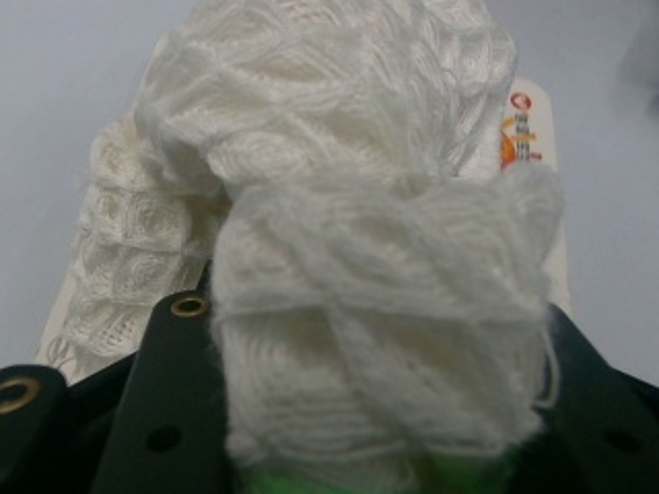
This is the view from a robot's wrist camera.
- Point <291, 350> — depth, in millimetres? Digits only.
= 61
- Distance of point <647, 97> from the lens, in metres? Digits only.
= 0.167
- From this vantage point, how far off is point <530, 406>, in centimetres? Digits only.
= 6.2
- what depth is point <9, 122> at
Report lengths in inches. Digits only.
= 5.3
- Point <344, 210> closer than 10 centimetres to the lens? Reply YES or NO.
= YES
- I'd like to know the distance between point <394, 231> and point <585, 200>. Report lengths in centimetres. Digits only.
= 11.3
